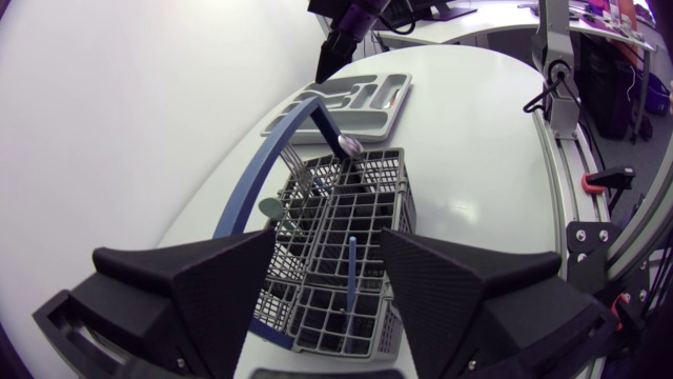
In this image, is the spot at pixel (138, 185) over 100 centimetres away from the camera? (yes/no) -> No
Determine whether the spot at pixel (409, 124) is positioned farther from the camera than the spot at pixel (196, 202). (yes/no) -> No
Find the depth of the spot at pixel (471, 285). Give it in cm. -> It's roughly 4.2 centimetres from the lens.
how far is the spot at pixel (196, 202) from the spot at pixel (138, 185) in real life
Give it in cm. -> About 19.7 centimetres.
